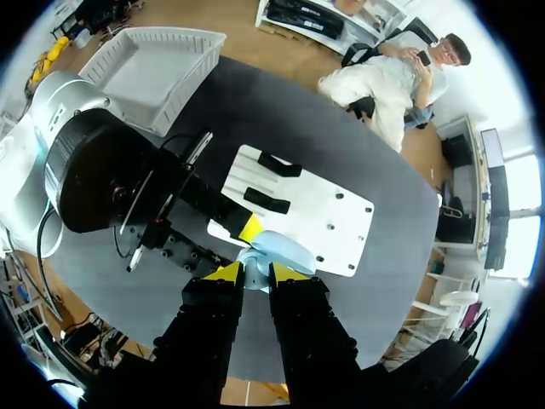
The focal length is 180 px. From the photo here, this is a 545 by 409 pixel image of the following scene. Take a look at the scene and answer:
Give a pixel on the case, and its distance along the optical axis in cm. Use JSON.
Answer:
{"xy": [287, 249], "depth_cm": 11.3}

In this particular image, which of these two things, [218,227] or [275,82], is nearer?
[218,227]

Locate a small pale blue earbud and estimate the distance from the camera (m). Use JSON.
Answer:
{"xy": [255, 257], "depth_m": 0.116}

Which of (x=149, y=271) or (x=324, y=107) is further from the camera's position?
(x=324, y=107)

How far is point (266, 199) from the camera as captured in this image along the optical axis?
273 mm

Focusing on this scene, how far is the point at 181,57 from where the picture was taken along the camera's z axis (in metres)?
0.296

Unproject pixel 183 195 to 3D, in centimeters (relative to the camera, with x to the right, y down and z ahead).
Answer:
(-5.6, -0.2, 12.0)

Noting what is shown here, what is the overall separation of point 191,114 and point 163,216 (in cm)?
24.1

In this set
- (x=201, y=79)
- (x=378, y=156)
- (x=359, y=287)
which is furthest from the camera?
(x=378, y=156)

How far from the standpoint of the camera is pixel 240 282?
93 millimetres

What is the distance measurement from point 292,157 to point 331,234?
0.159 meters

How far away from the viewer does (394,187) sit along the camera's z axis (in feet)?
1.181

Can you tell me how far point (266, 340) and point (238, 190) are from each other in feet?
0.981

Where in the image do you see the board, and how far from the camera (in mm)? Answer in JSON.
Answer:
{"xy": [329, 223], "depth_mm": 311}

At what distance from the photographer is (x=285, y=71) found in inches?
46.93

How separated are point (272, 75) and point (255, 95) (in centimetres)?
7.8

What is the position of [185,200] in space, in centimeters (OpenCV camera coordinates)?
(-5.5, 0.1, 12.1)

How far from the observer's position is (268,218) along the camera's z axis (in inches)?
11.53

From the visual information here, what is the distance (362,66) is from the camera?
703 millimetres

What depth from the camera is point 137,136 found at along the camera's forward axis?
0.079 metres
